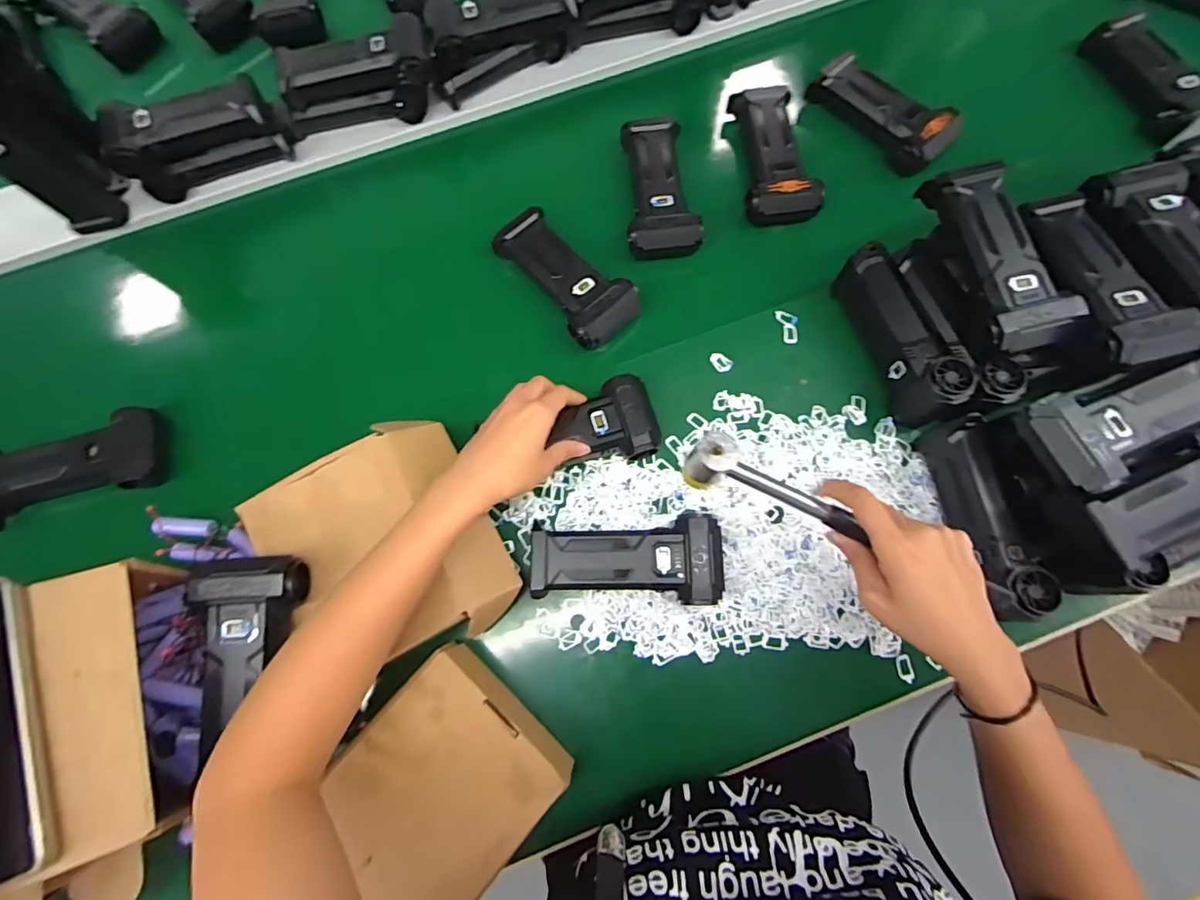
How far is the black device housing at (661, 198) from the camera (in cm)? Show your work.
Endpoints: (655, 119), (667, 258)
True size: about 14.5 cm
Size in the image = sqrt((667 - 655)^2 + (258 - 119)^2) = 140 px
Focal length: about 520 px
Depth = focal length * true size / size in the image = 520 * 14.5 / 140 = 53.9 cm
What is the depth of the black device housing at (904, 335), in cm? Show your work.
Endpoints: (863, 246), (948, 417)
True size: about 16.9 cm
Size in the image = sqrt((948 - 863)^2 + (417 - 246)^2) = 191 px
Depth = focal length * true size / size in the image = 520 * 16.9 / 191 = 46.0 cm
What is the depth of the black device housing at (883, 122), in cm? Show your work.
Endpoints: (827, 64), (940, 155)
True size: about 15.6 cm
Size in the image = sqrt((940 - 827)^2 + (155 - 64)^2) = 145 px
Depth = focal length * true size / size in the image = 520 * 15.6 / 145 = 55.9 cm
